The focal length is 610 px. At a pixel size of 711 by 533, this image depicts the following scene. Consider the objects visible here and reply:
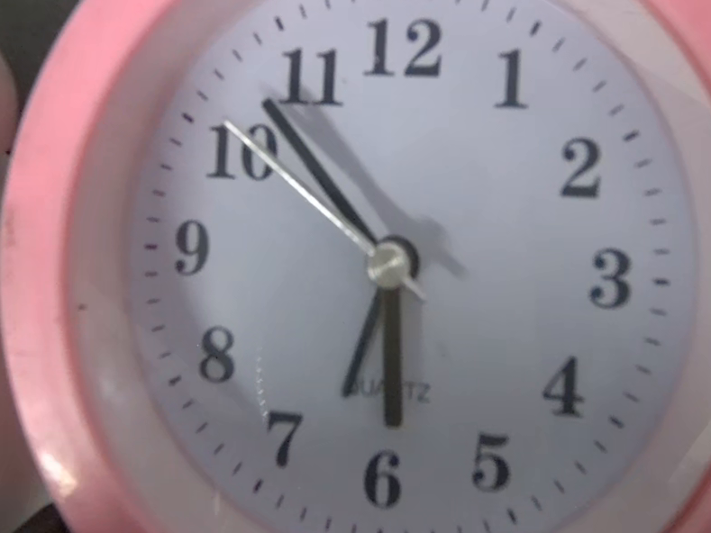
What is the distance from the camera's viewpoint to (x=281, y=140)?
3.33 inches

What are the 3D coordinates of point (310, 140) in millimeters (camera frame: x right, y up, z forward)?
(-6, 17, 84)

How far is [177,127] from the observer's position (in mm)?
85

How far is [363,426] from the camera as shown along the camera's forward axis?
86 mm

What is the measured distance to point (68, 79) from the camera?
78mm

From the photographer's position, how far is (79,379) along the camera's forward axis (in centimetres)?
8.2

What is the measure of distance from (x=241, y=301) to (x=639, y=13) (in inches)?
2.47

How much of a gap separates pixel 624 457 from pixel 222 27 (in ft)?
0.25

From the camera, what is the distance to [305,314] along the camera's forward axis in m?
0.09

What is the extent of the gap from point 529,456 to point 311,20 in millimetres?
62

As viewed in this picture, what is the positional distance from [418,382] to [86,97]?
2.22 inches

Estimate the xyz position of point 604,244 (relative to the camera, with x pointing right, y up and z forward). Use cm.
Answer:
(3.3, 0.3, 7.9)

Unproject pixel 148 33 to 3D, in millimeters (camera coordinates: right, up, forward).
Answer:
(-27, 28, 76)

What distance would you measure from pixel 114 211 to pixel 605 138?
6.7 centimetres

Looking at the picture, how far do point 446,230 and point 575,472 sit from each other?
0.03 metres

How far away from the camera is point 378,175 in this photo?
0.275ft

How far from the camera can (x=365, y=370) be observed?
3.38 inches

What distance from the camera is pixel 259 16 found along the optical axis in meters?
0.08
